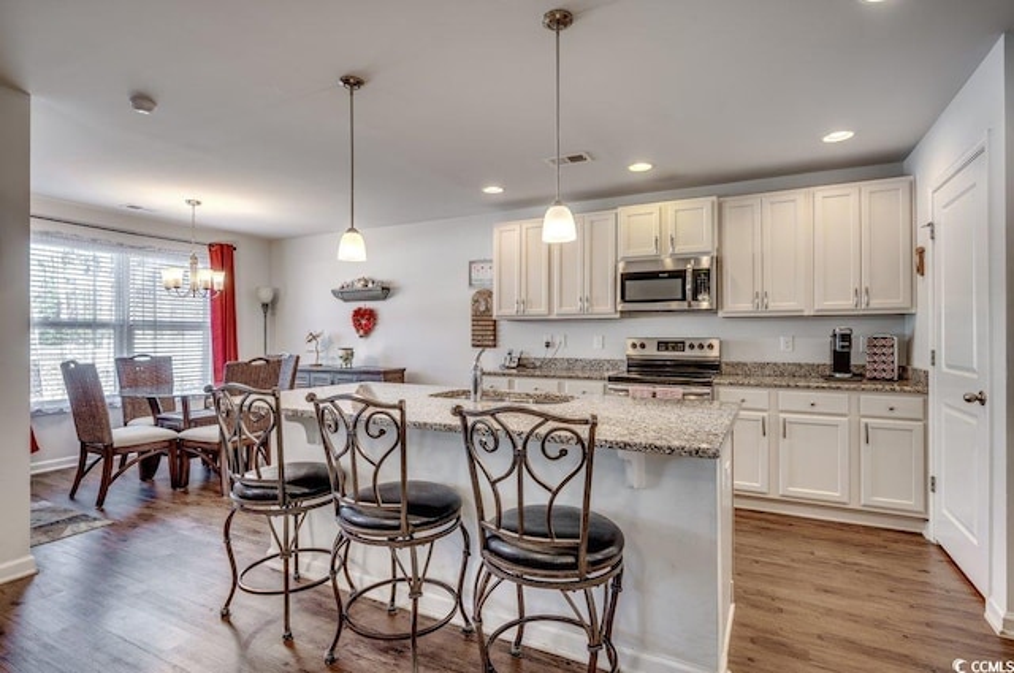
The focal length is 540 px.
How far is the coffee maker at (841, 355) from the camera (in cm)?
373.8
